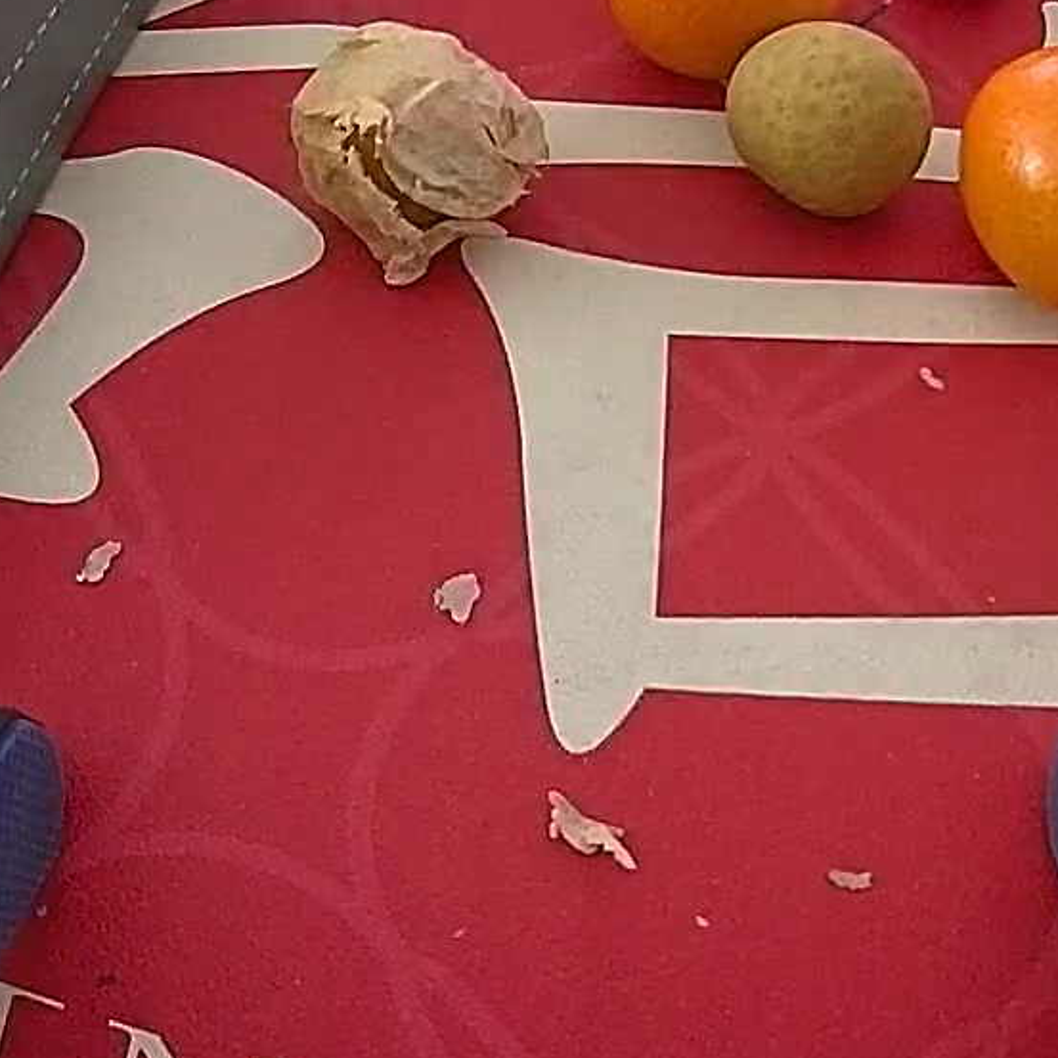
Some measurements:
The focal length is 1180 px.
Question: After rotating the image 180 degrees, does the green-brown fruit at (x=827, y=117) appear to the left of the papery husked fruit at (x=416, y=146)?
(A) no
(B) yes
Answer: B

Question: If the column index for the green-brown fruit at (x=827, y=117) were accidentally copied from the papery husked fruit at (x=416, y=146), would it be too large or too small, with columns numbered left to right?
(A) too large
(B) too small
Answer: B

